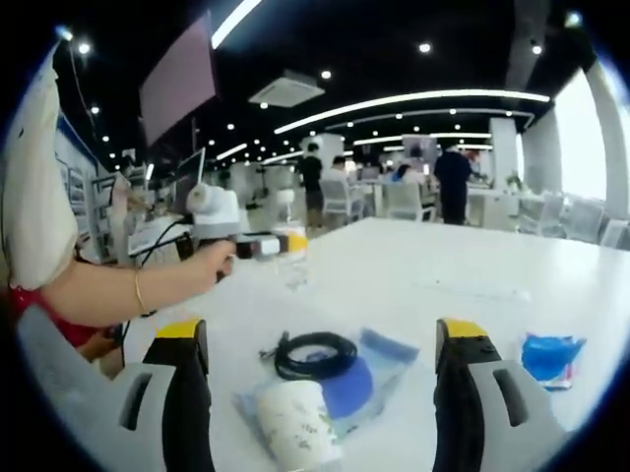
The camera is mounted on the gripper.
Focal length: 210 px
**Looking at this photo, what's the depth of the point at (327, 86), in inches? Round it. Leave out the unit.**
124

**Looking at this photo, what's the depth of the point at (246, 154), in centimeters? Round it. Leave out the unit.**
509

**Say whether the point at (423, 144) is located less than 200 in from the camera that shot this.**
Yes

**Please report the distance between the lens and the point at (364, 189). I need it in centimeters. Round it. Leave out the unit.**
358

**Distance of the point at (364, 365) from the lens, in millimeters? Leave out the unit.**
222

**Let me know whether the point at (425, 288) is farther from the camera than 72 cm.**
No

